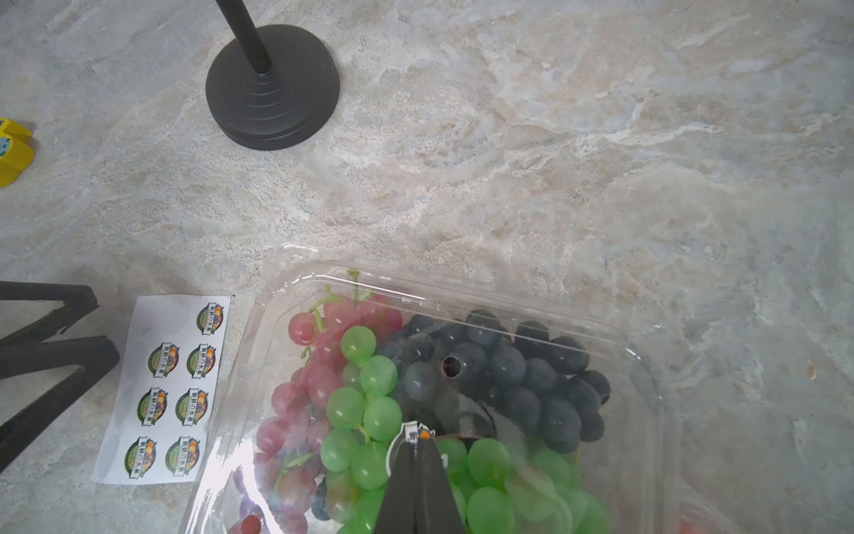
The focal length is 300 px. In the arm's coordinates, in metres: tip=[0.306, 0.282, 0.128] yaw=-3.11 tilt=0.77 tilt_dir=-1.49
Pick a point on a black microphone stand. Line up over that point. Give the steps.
Black microphone stand: pixel (272, 87)
Spot straight below the gripper: (422, 418)
Offset right in the image ~ -0.127 m
Offset up in the image ~ 0.242 m
Image right, in the arm's axes = (cos(yaw), sin(yaw)) = (cos(-3.11), sin(-3.11)) = (-1.000, -0.032)
Image up, in the arm's axes = (-sin(yaw), cos(yaw)) = (0.032, -1.000)
Move = offset right * image right + offset up * image up = -0.127 * (-1.000, -0.032) + 0.242 * (0.032, -1.000) = (0.135, -0.238) m
New position = tip + move = (0.306, 0.282) + (0.135, -0.238) = (0.441, 0.044) m
Distance to move = sqrt(0.135**2 + (-0.238)**2) = 0.274 m
Lined up before the move (within 0.02 m)? 0.274 >= 0.02, so no
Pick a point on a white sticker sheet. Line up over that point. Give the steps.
White sticker sheet: pixel (139, 416)
Spot straight below the gripper: (422, 418)
Offset right in the image ~ -0.201 m
Offset up in the image ~ -0.002 m
Image right, in the arm's axes = (cos(yaw), sin(yaw)) = (cos(-3.11), sin(-3.11)) = (-1.000, -0.032)
Image up, in the arm's axes = (-sin(yaw), cos(yaw)) = (0.032, -1.000)
Move = offset right * image right + offset up * image up = -0.201 * (-1.000, -0.032) + (-0.002) * (0.032, -1.000) = (0.201, 0.008) m
New position = tip + move = (0.306, 0.282) + (0.201, 0.008) = (0.507, 0.290) m
Distance to move = sqrt(0.201**2 + 0.008**2) = 0.201 m
Lined up before the move (within 0.02 m)? 0.201 >= 0.02, so no
